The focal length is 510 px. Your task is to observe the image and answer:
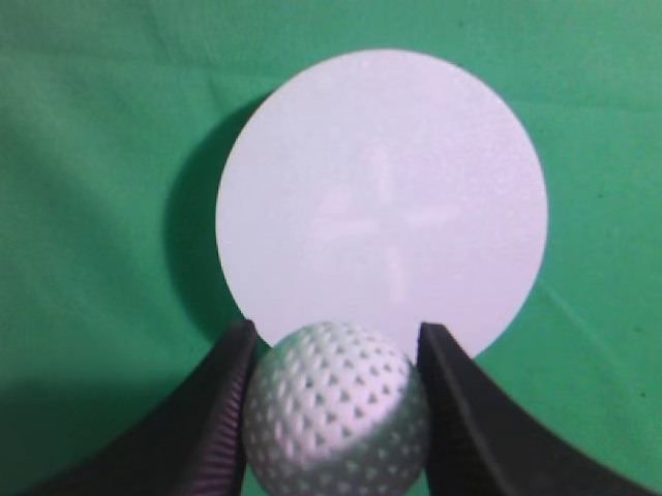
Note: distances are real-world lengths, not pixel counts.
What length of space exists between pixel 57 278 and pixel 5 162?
4.7 centimetres

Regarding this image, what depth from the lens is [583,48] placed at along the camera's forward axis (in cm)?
19.1

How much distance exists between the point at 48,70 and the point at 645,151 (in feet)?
0.738

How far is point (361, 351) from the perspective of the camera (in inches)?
3.90

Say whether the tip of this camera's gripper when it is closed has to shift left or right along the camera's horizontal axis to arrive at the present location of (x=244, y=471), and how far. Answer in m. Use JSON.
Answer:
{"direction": "left", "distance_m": 0.019}

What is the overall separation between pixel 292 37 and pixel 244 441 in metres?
0.148

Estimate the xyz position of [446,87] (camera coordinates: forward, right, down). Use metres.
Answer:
(0.183, 0.041, -0.051)

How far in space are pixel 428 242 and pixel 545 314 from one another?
0.053 metres

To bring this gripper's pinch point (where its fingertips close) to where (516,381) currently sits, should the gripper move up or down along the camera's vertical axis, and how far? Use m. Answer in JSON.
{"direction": "down", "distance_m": 0.025}

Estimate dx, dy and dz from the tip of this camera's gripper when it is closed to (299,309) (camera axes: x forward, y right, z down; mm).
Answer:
(63, -14, -3)

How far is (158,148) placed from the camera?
0.631 feet

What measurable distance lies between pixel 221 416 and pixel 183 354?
0.120 meters

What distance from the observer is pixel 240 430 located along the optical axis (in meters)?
0.095

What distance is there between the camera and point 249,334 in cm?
10.9

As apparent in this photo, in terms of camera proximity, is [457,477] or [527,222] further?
[527,222]

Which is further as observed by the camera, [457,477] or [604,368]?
[604,368]

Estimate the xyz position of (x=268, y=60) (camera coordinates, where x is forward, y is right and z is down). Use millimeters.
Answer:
(192, -24, -64)

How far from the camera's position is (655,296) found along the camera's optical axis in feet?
0.627

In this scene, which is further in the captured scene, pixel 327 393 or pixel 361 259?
pixel 361 259

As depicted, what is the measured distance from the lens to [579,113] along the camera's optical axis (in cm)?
19.1

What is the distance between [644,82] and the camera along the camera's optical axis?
19.1 cm

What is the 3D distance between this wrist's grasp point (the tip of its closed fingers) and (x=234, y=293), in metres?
0.071

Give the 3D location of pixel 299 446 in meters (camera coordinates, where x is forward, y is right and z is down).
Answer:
(0.091, -0.006, 0.039)

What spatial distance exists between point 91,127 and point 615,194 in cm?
19.7

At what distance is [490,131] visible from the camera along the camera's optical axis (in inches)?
7.30
